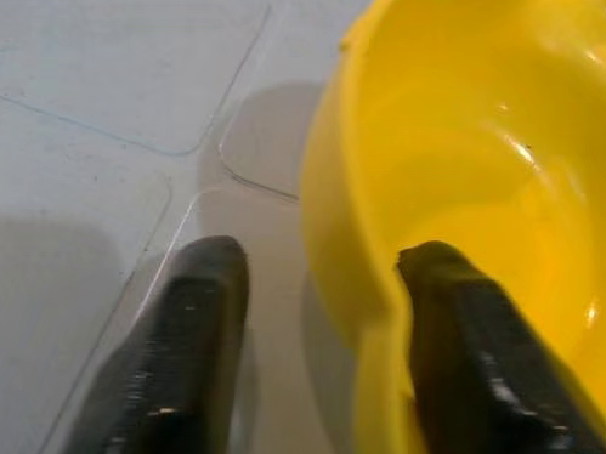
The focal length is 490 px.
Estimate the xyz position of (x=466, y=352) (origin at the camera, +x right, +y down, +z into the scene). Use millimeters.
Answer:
(21, 17, 65)

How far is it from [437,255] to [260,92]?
8.3cm

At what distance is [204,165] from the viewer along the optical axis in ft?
0.418

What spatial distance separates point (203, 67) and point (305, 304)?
0.077 metres

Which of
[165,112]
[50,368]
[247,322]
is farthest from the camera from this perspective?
[165,112]

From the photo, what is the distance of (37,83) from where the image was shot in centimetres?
11.9

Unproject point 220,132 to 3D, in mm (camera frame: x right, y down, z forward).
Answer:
(-23, -26, 135)

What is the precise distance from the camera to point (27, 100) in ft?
0.378

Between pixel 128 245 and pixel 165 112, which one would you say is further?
pixel 165 112

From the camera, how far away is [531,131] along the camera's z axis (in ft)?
0.494

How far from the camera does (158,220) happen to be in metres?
0.114

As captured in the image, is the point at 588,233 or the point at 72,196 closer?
the point at 72,196

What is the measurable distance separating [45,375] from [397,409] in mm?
63

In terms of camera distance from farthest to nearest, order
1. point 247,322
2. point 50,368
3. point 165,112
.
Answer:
point 165,112, point 247,322, point 50,368

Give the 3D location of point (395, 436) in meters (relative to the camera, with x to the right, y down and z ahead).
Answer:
(0.013, 0.029, 0.069)

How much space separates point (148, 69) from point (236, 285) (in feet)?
0.252

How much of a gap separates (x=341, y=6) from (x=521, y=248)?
0.115m

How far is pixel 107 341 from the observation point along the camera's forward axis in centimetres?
9.5

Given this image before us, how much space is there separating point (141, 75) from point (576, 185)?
131mm

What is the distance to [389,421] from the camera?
68 mm

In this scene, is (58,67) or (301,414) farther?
(58,67)

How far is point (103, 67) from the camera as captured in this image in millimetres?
130

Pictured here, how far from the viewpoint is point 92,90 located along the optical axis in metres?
0.125
